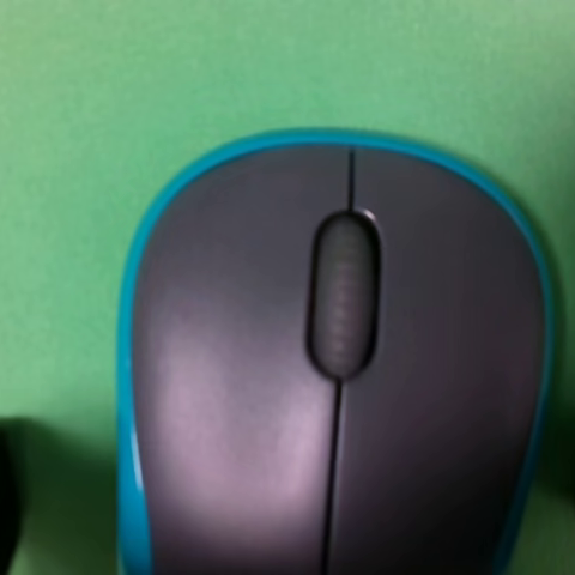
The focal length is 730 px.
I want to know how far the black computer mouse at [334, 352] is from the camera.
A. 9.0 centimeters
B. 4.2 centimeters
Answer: A
